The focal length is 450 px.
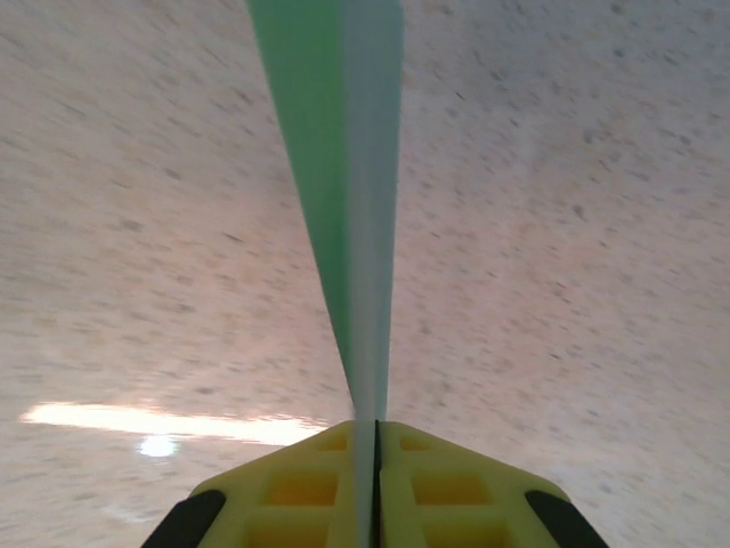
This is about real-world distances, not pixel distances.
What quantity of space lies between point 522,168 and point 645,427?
0.482 ft

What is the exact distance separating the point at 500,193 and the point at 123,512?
0.21 m

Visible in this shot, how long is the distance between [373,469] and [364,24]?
16.9 cm

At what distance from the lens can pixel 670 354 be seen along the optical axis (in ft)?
0.72

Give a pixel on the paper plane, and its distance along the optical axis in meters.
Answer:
(332, 138), 0.185 meters

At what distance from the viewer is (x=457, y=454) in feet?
0.24

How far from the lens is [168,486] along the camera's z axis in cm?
19.5

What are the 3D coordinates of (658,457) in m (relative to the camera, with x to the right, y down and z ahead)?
(0.151, 0.092, 0.228)

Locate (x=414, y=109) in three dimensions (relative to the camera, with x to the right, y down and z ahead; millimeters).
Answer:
(20, -69, 182)

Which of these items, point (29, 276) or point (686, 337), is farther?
point (686, 337)

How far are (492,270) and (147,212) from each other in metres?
0.14

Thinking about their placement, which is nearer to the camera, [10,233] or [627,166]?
[10,233]

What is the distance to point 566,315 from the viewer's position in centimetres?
20.7

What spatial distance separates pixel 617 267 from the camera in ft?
0.68

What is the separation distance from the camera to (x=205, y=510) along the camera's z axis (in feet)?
0.19

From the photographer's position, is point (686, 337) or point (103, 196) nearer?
point (103, 196)

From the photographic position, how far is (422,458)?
7.1cm

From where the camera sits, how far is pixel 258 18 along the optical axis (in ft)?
0.56
